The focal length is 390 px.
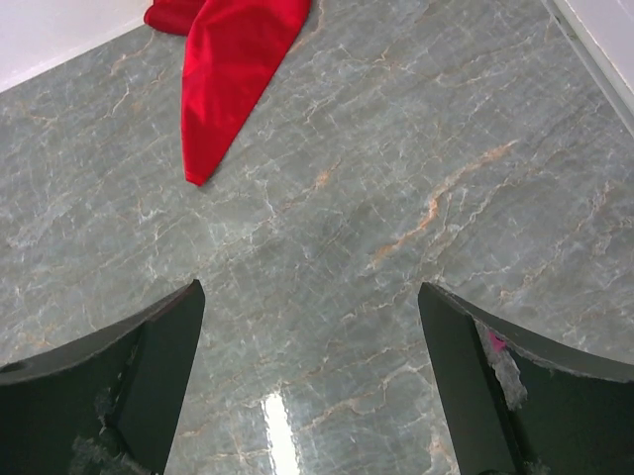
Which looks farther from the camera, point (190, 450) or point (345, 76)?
point (345, 76)

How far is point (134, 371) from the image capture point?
0.304 feet

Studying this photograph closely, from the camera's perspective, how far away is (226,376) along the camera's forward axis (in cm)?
36.2

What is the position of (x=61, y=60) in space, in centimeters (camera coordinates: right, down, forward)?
(-37.3, -26.2, 56.4)

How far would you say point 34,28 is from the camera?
52.5 cm

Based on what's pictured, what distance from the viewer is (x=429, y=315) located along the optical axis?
0.137 m

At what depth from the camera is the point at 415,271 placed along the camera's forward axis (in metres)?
0.345

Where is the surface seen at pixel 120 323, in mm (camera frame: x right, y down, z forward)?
(-53, 23, 104)

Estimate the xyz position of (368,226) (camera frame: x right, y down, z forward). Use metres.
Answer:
(0.050, -0.012, 0.369)

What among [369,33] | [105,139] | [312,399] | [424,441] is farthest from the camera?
[105,139]

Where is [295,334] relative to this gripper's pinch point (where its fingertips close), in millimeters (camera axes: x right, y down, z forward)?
(-16, 68, 207)

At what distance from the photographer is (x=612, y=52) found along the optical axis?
357 millimetres

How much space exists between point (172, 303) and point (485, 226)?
296mm

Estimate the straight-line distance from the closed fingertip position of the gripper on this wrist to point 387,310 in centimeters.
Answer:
20.8

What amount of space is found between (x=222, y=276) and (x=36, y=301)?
0.790ft

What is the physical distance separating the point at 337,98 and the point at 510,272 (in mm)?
249

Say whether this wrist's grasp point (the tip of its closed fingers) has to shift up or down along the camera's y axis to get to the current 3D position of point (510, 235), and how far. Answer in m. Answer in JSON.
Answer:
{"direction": "up", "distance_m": 0.024}

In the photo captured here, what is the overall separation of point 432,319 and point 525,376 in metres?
0.058

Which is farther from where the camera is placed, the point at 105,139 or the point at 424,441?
the point at 105,139

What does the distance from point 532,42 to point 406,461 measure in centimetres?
40.6

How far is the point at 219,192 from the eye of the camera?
425mm

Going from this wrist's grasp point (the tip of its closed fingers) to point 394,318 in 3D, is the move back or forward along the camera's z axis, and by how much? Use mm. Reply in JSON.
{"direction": "forward", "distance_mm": 189}

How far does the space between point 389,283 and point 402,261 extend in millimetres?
23

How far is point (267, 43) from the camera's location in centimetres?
45.3

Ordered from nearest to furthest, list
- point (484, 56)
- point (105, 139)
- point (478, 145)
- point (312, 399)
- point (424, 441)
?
point (424, 441)
point (312, 399)
point (478, 145)
point (484, 56)
point (105, 139)

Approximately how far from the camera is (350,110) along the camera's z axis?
41.1cm
